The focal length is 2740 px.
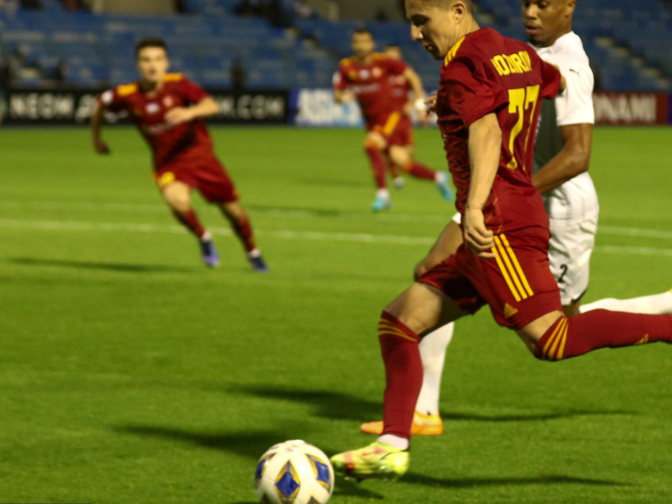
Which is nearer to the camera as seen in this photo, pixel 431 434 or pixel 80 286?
pixel 431 434

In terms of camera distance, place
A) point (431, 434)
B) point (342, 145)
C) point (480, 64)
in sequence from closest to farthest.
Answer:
point (480, 64)
point (431, 434)
point (342, 145)

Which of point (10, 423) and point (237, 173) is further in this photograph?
point (237, 173)

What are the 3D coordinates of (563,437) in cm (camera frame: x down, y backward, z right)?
(82, -1212, 101)

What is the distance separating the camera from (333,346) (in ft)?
55.1

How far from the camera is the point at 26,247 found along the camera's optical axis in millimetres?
26809

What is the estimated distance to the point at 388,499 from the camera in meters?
10.3

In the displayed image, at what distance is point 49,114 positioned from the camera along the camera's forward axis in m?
72.7

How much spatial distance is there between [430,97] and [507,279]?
1.35 m

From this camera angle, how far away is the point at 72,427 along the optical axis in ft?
40.4

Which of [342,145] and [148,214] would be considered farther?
[342,145]

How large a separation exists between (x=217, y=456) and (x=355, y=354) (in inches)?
189

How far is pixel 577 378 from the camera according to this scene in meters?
14.9

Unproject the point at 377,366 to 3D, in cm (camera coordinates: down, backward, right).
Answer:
(65, -1551, 24)

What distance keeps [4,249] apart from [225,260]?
2578 millimetres

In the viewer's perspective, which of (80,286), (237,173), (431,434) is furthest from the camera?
(237,173)

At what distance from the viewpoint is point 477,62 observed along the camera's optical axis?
9469 millimetres

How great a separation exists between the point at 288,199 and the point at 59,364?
21950mm

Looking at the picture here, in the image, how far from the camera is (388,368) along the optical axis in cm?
1035

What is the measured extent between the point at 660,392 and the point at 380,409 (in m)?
1.63

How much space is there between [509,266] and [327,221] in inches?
867

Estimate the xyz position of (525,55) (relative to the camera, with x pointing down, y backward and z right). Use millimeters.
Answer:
(-710, -9873, 683)

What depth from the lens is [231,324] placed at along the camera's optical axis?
18182mm
